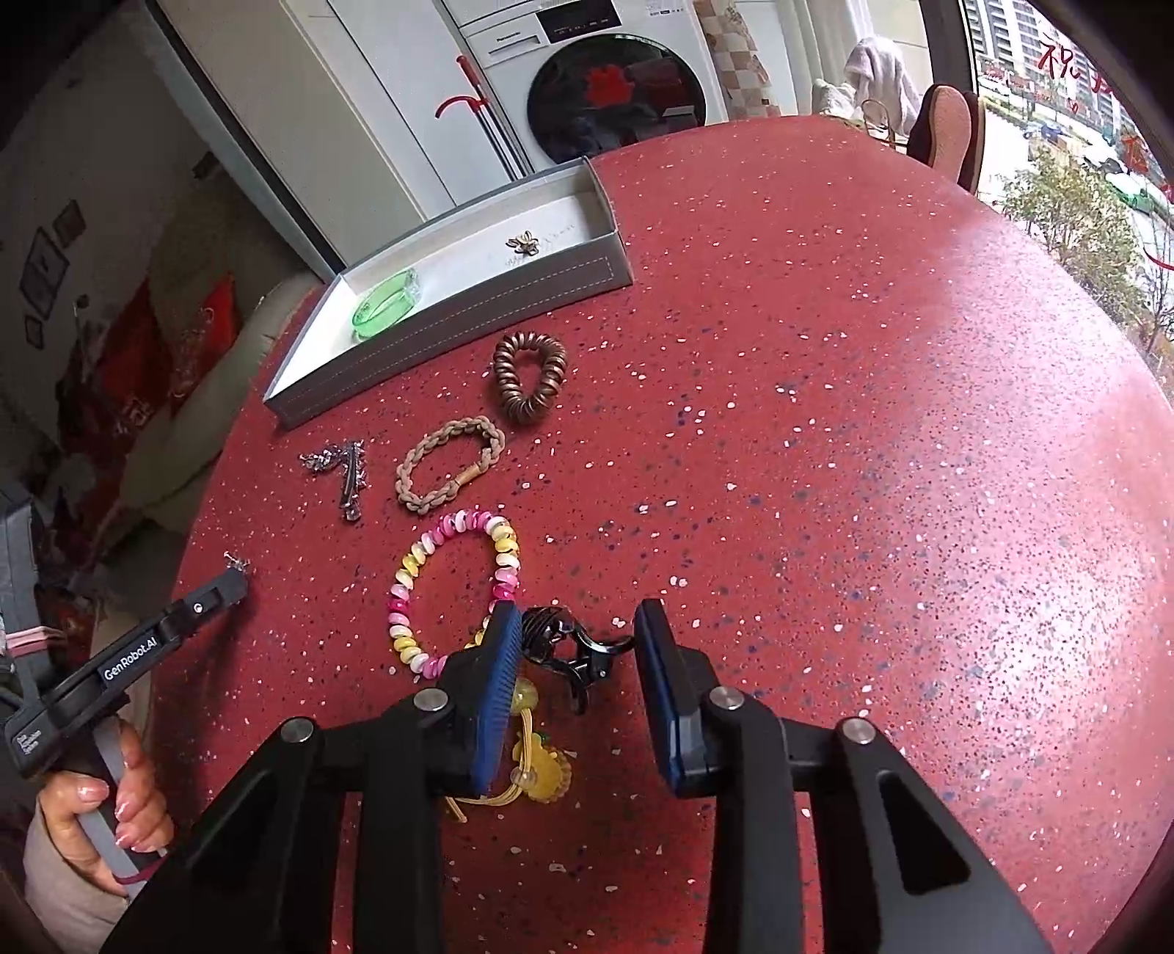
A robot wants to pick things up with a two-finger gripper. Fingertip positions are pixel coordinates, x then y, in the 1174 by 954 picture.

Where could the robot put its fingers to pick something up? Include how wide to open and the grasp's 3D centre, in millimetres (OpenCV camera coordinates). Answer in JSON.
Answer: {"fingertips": [[487, 391], [597, 366]], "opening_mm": 61, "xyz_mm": [-18, -62, 221]}

